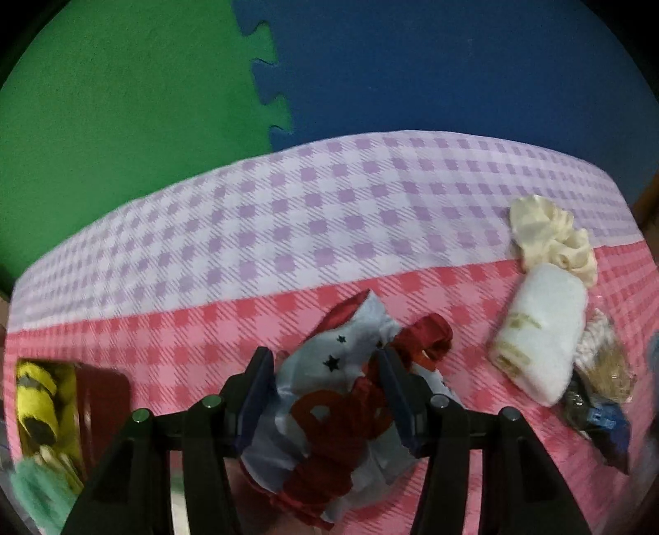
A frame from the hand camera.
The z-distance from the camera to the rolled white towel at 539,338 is 9.8 cm.
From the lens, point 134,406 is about 12.5 cm away.
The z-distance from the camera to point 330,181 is 18.6 cm.
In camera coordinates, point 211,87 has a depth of 14.8 cm.
